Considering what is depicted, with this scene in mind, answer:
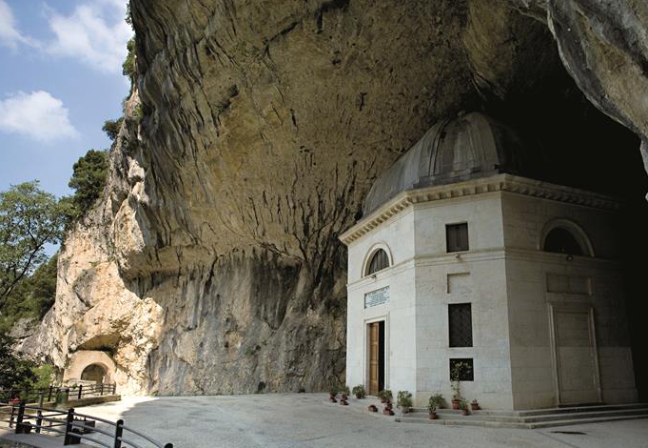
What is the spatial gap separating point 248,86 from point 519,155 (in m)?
9.80

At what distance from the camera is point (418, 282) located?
13.9m

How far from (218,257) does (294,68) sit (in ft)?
46.7

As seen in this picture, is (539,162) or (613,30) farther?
(539,162)

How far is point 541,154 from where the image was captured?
15350 millimetres

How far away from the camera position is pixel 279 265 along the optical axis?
25.6 meters

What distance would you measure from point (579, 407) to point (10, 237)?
27.3m

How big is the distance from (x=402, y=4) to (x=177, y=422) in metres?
13.6

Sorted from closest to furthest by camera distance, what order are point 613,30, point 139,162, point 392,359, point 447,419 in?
point 613,30, point 447,419, point 392,359, point 139,162

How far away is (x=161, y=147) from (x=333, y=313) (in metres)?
12.1

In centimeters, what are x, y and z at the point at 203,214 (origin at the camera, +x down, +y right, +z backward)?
(-46, -634, -2366)

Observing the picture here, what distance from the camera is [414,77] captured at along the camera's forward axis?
16.8 meters

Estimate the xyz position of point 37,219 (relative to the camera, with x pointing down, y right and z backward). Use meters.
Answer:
(-0.24, -16.54, -25.86)

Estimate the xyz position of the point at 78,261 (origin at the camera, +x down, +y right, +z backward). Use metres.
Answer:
(2.70, -17.56, -32.03)

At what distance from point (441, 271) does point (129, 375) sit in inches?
914

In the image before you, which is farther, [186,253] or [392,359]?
[186,253]

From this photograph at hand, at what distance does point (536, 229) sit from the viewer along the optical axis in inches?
542

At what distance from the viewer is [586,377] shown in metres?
13.3

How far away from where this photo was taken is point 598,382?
13337 mm

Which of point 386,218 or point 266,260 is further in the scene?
point 266,260

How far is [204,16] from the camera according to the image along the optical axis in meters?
15.1

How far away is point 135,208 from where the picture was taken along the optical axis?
26272mm

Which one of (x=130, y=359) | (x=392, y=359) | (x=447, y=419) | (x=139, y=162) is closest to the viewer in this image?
(x=447, y=419)
